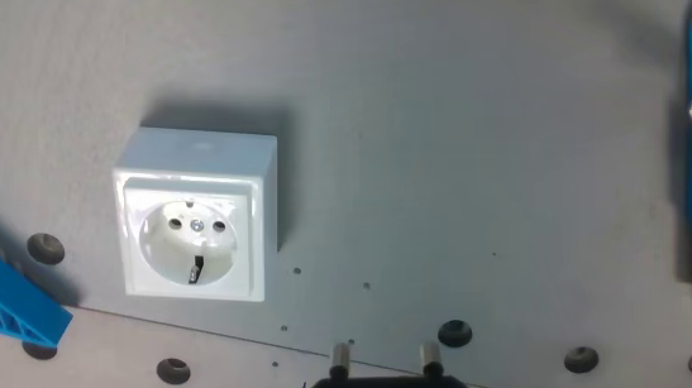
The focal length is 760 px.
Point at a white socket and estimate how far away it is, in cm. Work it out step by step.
Location: (195, 191)
Opposite edges: (190, 296), (199, 132)
Apparent span = sqrt((199 - 190)**2 + (296 - 132)**2) = 164 px
True span ~ 7.3 cm
Depth = focal length * true span / apparent span = 760 * 7.3 / 164 = 33.8 cm
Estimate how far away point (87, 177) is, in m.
0.359
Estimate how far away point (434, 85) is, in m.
0.338
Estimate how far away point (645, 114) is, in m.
0.345
